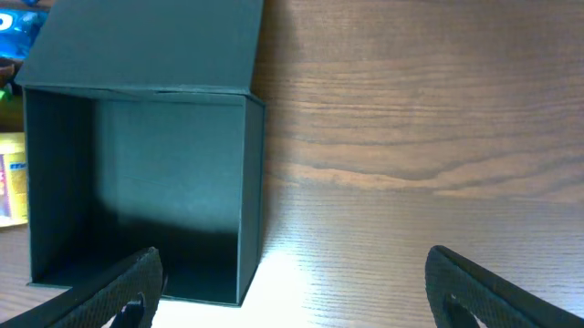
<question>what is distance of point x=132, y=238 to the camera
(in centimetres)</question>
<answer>about 33.8 cm</answer>
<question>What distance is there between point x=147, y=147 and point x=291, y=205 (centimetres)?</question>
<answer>about 17.2 cm</answer>
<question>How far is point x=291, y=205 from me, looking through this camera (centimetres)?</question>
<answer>about 32.0 cm</answer>
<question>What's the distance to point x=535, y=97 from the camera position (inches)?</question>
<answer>about 11.3 in</answer>
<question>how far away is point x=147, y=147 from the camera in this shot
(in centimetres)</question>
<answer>about 32.6 cm</answer>
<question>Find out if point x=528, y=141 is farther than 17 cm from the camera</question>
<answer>yes</answer>
